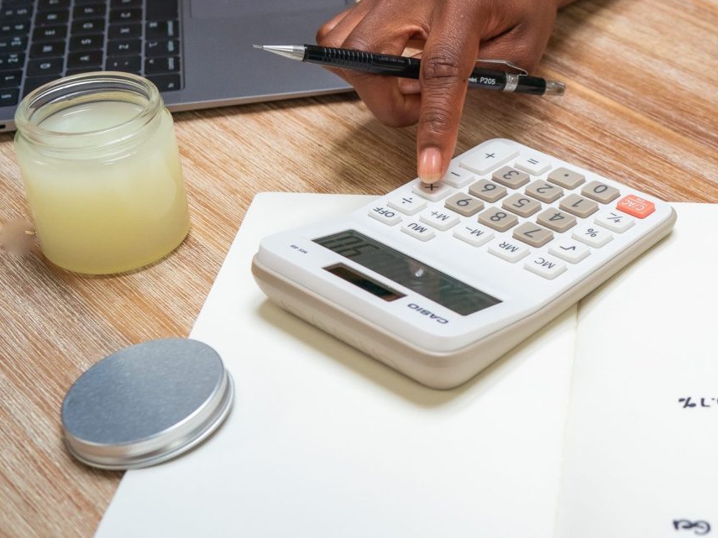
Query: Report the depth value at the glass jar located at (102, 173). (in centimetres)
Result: 57.3 centimetres
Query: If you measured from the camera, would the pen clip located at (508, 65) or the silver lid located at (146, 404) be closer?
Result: the silver lid
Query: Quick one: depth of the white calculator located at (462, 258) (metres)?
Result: 0.559 metres
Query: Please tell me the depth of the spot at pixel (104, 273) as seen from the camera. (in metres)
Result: 0.598 metres
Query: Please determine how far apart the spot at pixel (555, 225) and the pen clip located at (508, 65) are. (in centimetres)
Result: 12.0 centimetres
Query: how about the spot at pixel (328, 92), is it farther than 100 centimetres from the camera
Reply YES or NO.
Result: NO
